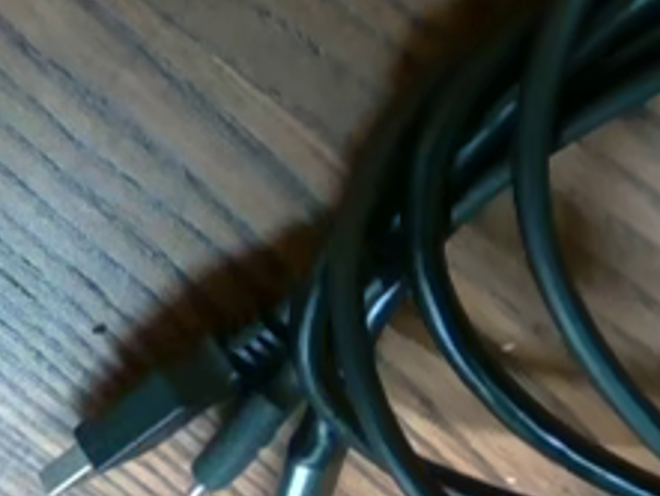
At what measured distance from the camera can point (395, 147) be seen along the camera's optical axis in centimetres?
12.8

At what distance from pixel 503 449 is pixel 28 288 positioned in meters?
0.078

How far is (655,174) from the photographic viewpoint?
0.137 m

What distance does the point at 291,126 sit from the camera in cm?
13.2

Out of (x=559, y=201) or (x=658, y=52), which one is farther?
(x=559, y=201)

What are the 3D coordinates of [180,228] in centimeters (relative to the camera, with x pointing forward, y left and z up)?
(13.9, 2.2, 0.3)

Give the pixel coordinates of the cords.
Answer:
(536, 174)

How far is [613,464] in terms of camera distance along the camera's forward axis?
0.150m

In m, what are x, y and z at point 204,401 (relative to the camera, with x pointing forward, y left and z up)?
(0.138, 0.018, -0.022)

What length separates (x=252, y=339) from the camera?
134mm

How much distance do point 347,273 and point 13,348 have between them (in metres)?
0.057

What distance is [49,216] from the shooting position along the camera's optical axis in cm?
13.7

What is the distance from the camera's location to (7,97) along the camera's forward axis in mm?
127

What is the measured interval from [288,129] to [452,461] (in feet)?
0.206

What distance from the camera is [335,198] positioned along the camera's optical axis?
0.137 m

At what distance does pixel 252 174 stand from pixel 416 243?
2.4cm

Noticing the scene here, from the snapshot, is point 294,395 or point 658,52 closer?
point 658,52
